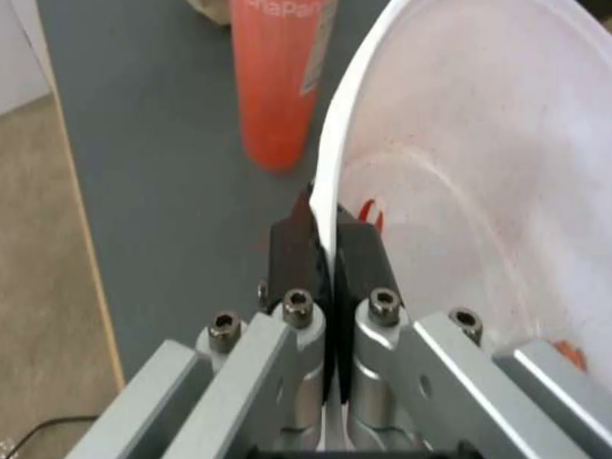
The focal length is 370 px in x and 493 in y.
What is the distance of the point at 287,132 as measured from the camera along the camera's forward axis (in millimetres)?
285

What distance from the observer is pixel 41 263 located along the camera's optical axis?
0.986 m

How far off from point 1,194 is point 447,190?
1.319 m

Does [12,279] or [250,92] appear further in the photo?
[12,279]

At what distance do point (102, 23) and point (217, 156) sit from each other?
184 mm

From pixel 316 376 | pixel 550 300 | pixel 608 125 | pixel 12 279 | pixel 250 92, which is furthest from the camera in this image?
pixel 12 279

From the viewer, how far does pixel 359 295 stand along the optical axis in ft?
0.305

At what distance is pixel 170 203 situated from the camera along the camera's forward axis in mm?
293

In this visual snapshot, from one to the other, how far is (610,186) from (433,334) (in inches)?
6.56

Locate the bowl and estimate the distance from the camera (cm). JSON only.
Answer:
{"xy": [496, 190], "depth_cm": 21.2}

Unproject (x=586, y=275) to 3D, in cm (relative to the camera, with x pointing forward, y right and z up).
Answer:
(19.9, 14.7, -1.8)

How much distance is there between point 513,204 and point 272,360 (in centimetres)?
18.9

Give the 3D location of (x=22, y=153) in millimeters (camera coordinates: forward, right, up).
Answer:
(1113, -918, 185)

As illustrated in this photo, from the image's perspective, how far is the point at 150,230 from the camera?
0.282 metres

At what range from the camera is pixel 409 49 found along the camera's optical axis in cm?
16.4

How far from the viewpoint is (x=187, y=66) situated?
0.353m

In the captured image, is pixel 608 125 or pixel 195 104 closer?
pixel 608 125

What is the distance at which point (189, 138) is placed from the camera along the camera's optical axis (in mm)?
320
